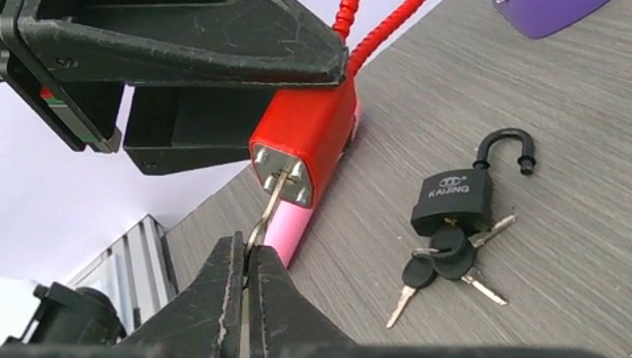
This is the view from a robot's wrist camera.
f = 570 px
Depth to the point at (631, 289), please. In inches, please.
=> about 13.9 inches
How long would a straight line from the point at (631, 289) to the point at (301, 50) be? In inches, please.
=> about 11.7 inches
Determine whether the point at (491, 127) is positioned farther from the camera than the point at (301, 50).
=> yes
Can you estimate how far the point at (469, 190) is from the point at (491, 127)? In inches, please.
=> about 3.8 inches
How far are the point at (348, 246) and the point at (499, 85) from each other? In inches, please.
=> about 8.0 inches
What's the camera's distance to the point at (469, 190)? In inches, please.
=> about 17.4 inches
What depth does the camera see the point at (348, 246) at? In inches, please.
=> about 20.2 inches
